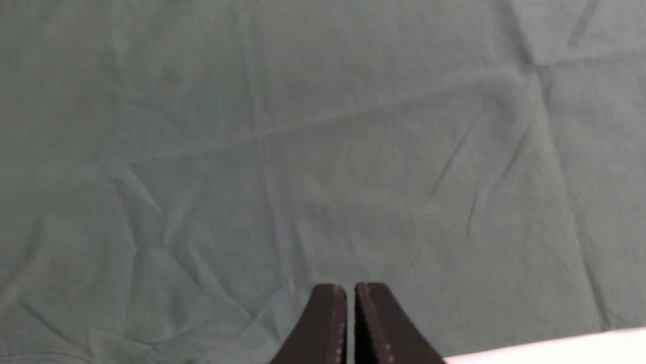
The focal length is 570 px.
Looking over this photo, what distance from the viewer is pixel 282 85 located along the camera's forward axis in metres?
0.384

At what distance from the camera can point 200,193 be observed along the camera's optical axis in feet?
1.241

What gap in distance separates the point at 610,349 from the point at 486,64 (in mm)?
183

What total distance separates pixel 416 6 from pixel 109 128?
0.738ft

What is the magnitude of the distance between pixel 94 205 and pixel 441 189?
0.229 meters

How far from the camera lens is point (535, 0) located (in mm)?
368

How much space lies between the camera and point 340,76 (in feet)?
1.241

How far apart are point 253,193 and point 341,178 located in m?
0.058

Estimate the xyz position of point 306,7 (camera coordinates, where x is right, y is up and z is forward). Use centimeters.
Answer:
(-1.1, 11.9, 39.2)

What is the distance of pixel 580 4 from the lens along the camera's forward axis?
0.363m

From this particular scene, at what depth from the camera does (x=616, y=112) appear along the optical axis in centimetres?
34.6

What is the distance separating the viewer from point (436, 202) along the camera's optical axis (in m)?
0.351

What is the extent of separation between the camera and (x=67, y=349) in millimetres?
370

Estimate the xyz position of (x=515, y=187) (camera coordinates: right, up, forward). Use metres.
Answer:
(0.117, -0.003, 0.345)

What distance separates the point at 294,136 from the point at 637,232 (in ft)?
0.699

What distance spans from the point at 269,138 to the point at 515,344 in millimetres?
196

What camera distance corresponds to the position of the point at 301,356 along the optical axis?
86mm

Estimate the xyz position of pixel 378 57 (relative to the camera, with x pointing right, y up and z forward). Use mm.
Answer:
(36, 82, 376)
